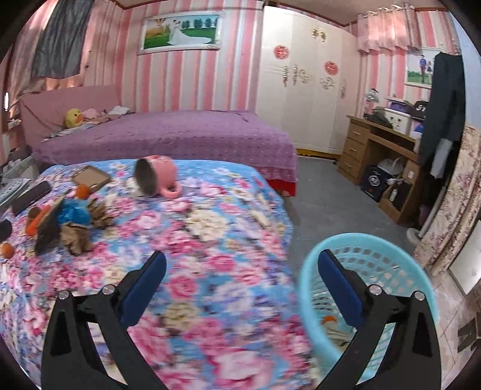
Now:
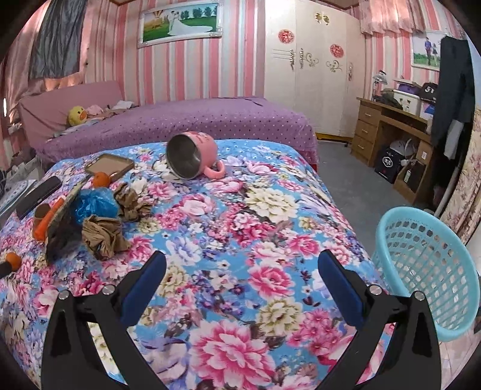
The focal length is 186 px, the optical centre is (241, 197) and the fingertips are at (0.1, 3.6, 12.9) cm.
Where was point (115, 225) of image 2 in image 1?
[84, 231]
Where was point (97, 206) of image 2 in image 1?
[73, 215]
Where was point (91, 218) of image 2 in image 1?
[68, 224]
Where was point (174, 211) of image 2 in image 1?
[131, 224]
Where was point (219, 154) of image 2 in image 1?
[181, 174]
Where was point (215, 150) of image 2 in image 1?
[174, 172]
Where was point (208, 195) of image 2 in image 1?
[160, 212]
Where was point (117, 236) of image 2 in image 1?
[84, 239]
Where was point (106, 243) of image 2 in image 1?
[76, 243]
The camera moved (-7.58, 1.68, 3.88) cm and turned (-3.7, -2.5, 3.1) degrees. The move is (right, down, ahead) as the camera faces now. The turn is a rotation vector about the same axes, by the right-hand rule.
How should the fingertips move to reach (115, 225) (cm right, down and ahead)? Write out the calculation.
Match in image 1: (84, 231)
Lens distortion: too large to triangulate
Depth by eye ≈ 16.2 cm
Right of the camera ≈ -13.3 cm
Down from the camera ≈ 3.0 cm
From the fingertips = (right, down, depth) - fingertips = (-13.3, 3.0, 16.2) - (0.1, 3.6, 12.9) = (-13.4, -0.6, 3.3) cm
Between the fingers? no
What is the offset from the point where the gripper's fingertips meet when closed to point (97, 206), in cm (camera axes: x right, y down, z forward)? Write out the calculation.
Match in image 1: (73, 215)
Lens distortion: too large to triangulate
Depth by eye ≈ 16.8 cm
Right of the camera ≈ -16.7 cm
Down from the camera ≈ 1.1 cm
From the fingertips = (right, down, depth) - fingertips = (-16.7, 1.1, 16.8) - (0.1, 3.6, 12.9) = (-16.8, -2.5, 3.9) cm
Between the fingers? no
